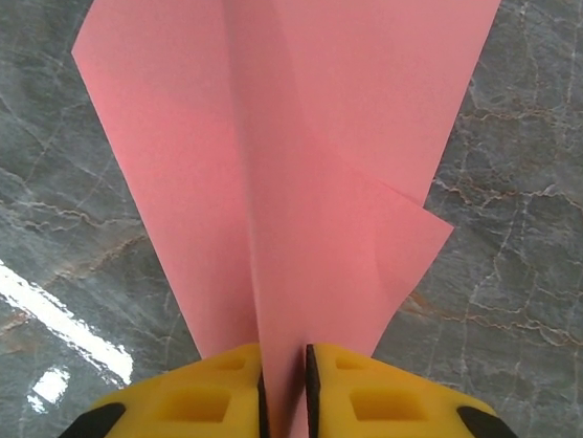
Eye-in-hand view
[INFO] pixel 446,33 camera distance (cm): 10.8
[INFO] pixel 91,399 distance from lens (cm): 10.0
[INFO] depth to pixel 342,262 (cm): 10.5
